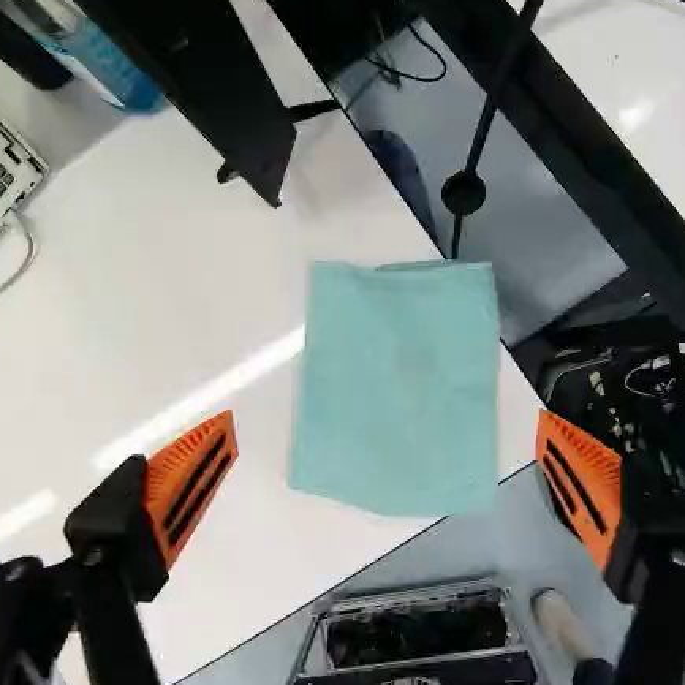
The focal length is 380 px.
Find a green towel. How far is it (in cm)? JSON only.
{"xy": [394, 420], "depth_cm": 36.5}
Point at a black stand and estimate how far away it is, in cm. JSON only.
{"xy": [314, 108], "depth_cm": 39.7}
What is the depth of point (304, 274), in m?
0.396
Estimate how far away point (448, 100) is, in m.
1.206
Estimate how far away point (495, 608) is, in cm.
103.5
